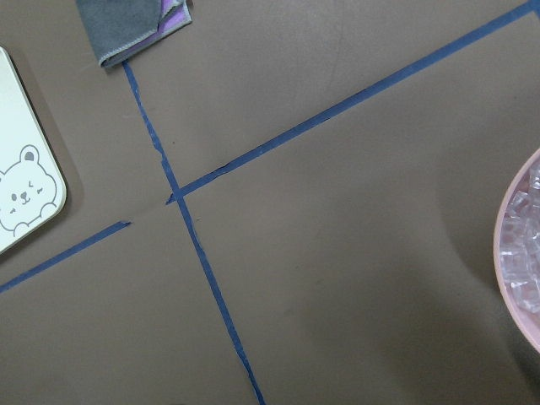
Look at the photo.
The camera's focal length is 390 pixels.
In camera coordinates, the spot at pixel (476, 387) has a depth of 36.2 cm.
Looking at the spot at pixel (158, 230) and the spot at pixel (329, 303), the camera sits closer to the spot at pixel (329, 303).
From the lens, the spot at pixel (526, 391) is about 34.9 cm away.
